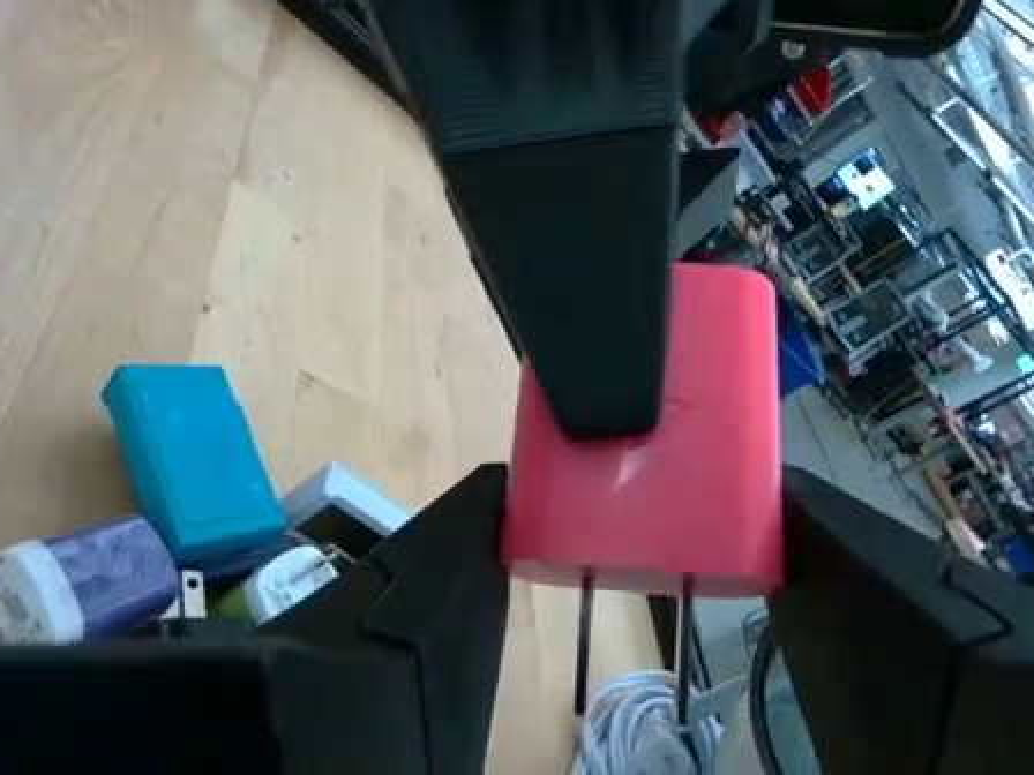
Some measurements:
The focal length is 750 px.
I'm curious how wide the blue block at pixel (197,473) is. Report lengths in centimetres.
Approx. 3.7 cm.
How far is the red plug adapter at pixel (642,513) from the blue block at pixel (197,473), in centimetres?
Approx. 18.2 cm.
